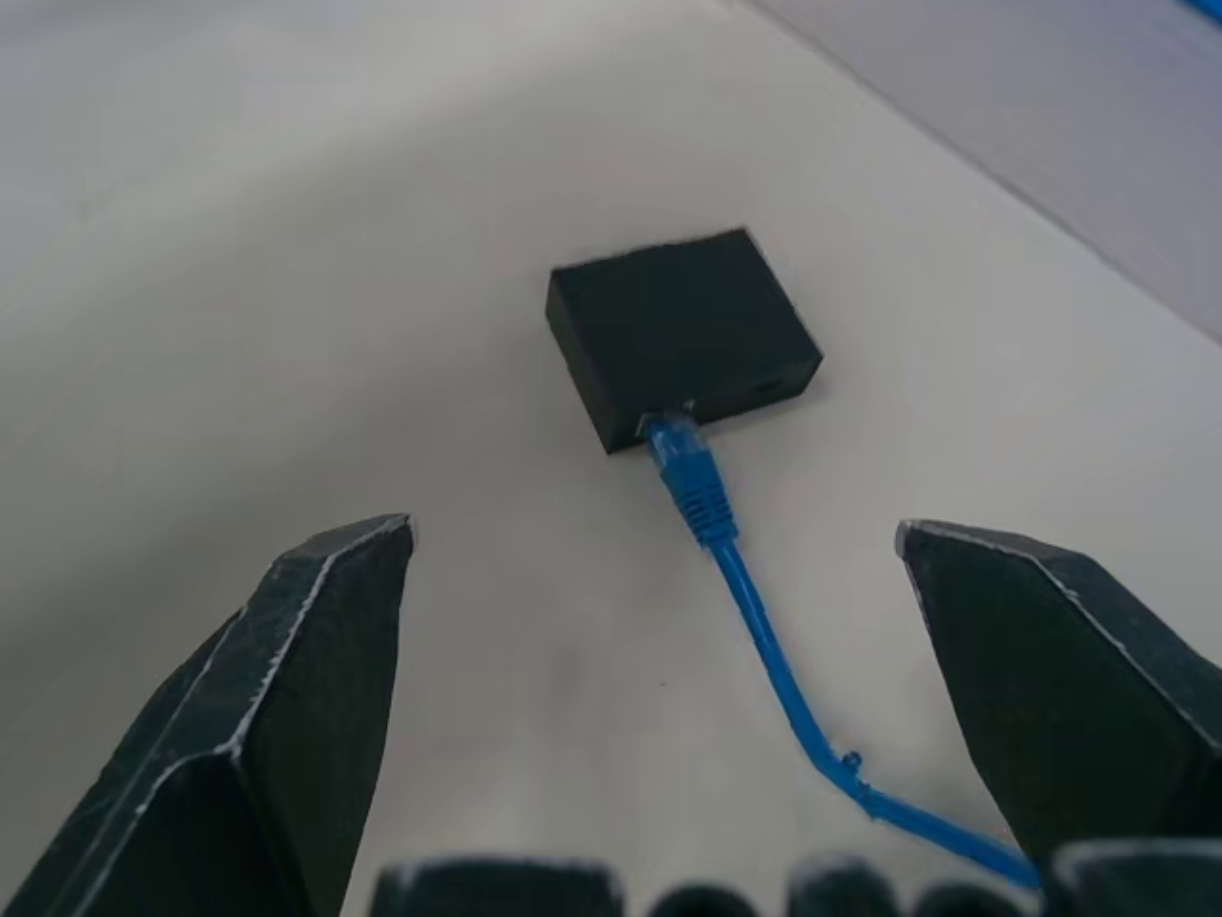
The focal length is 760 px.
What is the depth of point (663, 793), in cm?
14.3
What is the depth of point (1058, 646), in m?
0.070
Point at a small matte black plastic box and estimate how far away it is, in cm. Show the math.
Position in the image: (684, 325)
Edges: (568, 365), (787, 299)
Apparent span = √((787 − 568)² + (365 − 299)²) = 229 px
Actual span ≈ 5.8 cm
Distance from the camera = focal length × actual span ÷ apparent span = 760 × 5.8 ÷ 229 = 19.2 cm
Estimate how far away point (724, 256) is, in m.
0.196
